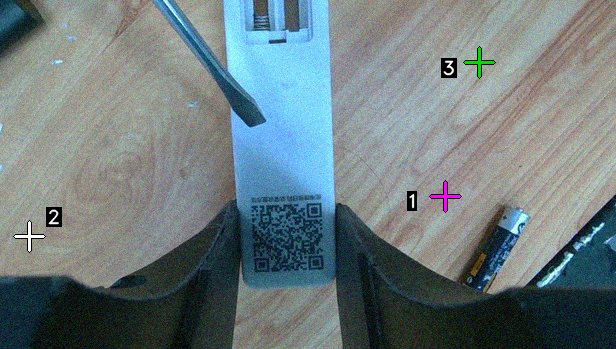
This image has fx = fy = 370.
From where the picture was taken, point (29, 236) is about 14.6 cm away.
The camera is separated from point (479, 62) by 15.2 cm.
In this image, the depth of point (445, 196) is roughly 15.9 cm.
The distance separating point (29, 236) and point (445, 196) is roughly 17.4 cm.
